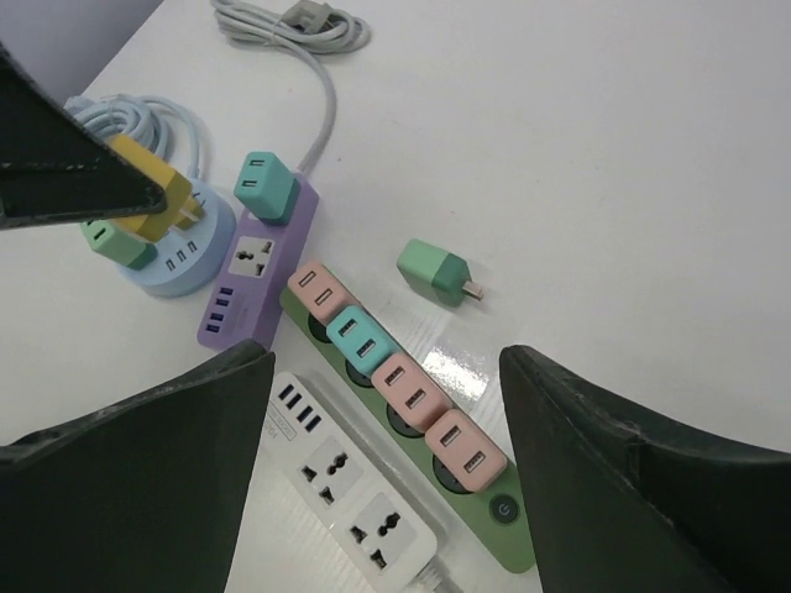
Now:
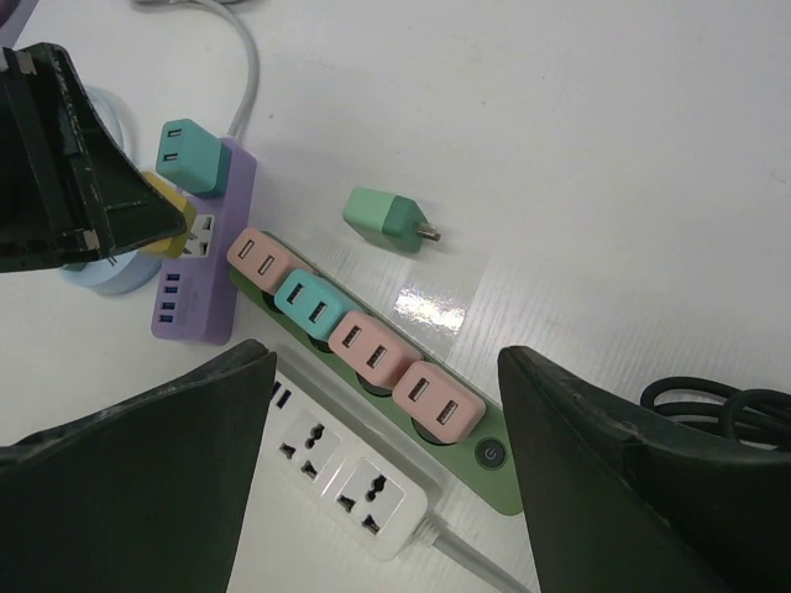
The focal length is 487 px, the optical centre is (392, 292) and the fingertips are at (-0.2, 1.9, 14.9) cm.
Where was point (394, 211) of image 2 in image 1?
[446, 267]
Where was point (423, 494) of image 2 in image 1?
[434, 538]
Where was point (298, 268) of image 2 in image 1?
[353, 305]
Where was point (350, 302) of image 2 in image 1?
[394, 343]
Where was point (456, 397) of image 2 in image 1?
[485, 448]
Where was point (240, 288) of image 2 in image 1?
[286, 311]
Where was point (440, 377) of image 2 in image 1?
[472, 428]
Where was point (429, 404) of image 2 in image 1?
[458, 451]
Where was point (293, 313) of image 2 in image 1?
[343, 345]
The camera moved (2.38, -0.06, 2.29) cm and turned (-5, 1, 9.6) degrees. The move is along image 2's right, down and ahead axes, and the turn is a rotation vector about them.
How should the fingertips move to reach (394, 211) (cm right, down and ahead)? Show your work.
Same point in image 1: (446, 267)
Lens distortion: small
Corrected for the turn = (446, 267) rotated by (5, -1, -9.6) degrees = (429, 216)
Parallax in x = 429 - 394 = 35 px
Pixels from centre = 429 - 392 = 37 px
Depth = (focal length * move right - pixels from centre * move ahead) / parallax = (487 * 2.38 - 37 * 2.29) / 35 = (1159.06 - 84.73) / 35 = 1074.33 / 35 = 30.7 cm
Right of the camera = (x - centre x) * depth / focal length = (394 - 392) * 30.7 / 487 = 0.1 cm
Down from the camera = (y - centre y) * depth / focal length = (211 - 292) * 30.7 / 487 = -5.1 cm
From the fingertips = (right, down, depth) - fingertips = (0.1, -5.1, 30.7) - (-0.2, 1.9, 14.9) = (0.3, -7.0, 15.8) cm
Between the fingers? no
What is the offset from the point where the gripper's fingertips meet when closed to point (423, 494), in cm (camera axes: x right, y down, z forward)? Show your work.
Same point in image 1: (434, 538)
Lens distortion: small
Corrected for the turn = (434, 538) rotated by (5, -1, -9.6) degrees = (459, 477)
Parallax in x = 459 - 423 = 36 px
Pixels from centre = 459 - 392 = 67 px
Depth = (focal length * move right - pixels from centre * move ahead) / parallax = (487 * 2.38 - 67 * 2.29) / 36 = (1159.06 - 153.43) / 36 = 1005.63 / 36 = 27.9 cm
Right of the camera = (x - centre x) * depth / focal length = (423 - 392) * 27.9 / 487 = 1.8 cm
Down from the camera = (y - centre y) * depth / focal length = (494 - 292) * 27.9 / 487 = 11.6 cm
From the fingertips = (right, down, depth) - fingertips = (1.8, 11.6, 27.9) - (-0.2, 1.9, 14.9) = (2.0, 9.7, 13.0) cm
Between the fingers? no
